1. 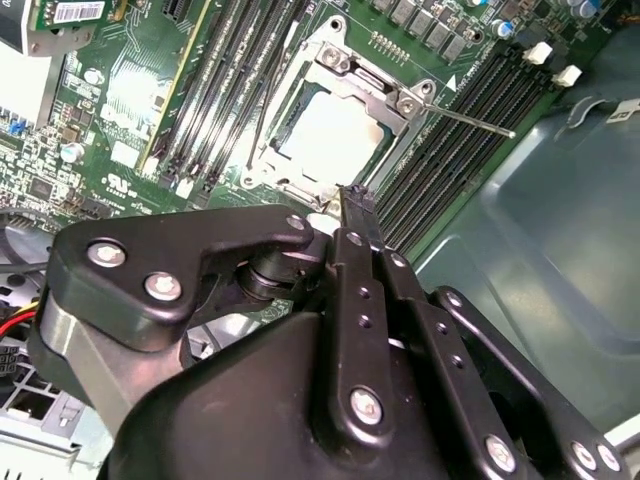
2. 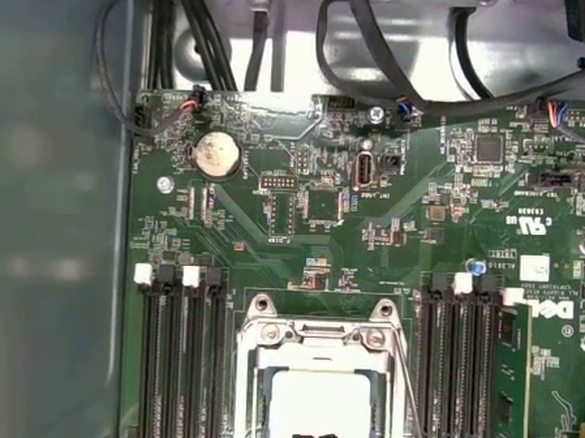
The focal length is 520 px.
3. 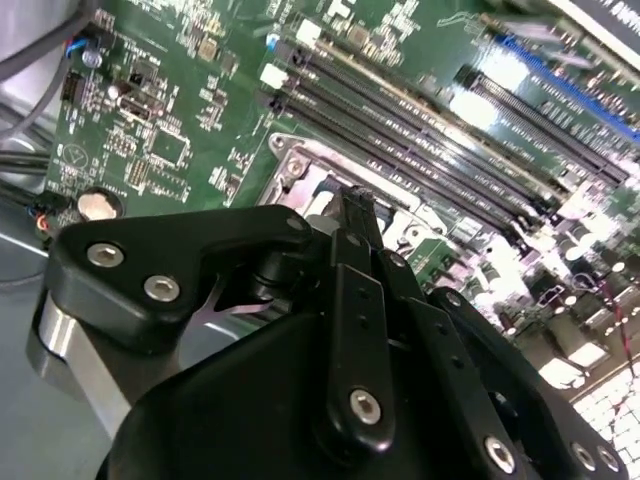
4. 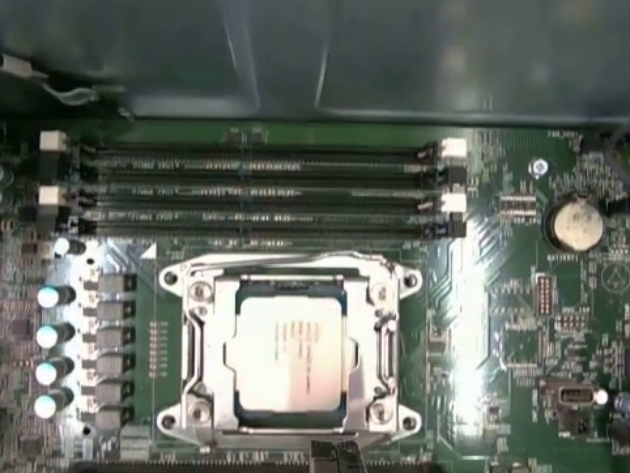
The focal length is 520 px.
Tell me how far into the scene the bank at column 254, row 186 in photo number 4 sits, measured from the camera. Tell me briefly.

Depth: 8 in.

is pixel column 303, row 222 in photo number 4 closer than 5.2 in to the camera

No.

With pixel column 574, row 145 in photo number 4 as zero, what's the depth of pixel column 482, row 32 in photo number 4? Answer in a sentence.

My estimate is -3 in.

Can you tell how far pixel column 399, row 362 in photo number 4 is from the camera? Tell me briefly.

Close to 8 in.

